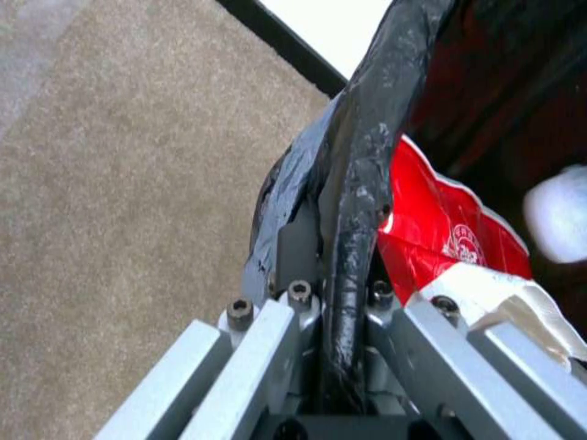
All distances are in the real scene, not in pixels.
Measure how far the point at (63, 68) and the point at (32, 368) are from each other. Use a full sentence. The distance of the point at (63, 68) from the point at (32, 368) is about 29.5cm.
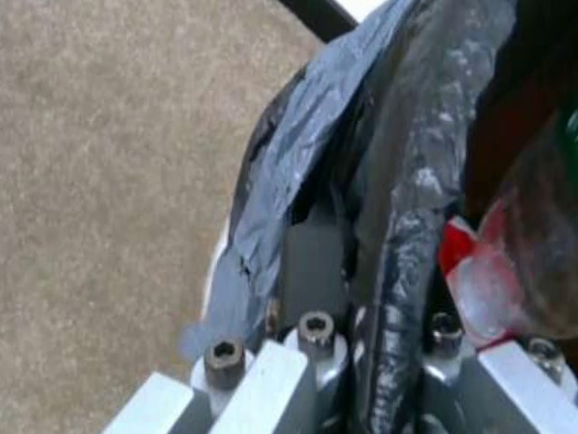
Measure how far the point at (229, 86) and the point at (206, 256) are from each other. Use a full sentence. The distance of the point at (229, 86) from the point at (206, 256) is about 16.8cm.
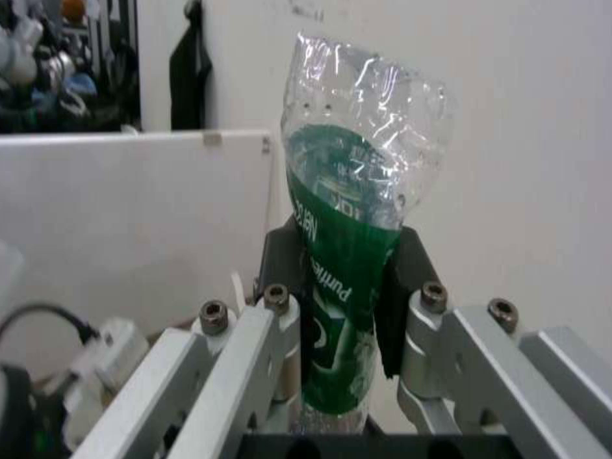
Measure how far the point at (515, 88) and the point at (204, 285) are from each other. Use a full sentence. The distance of the point at (515, 88) from the point at (204, 285) is about 76.5cm.
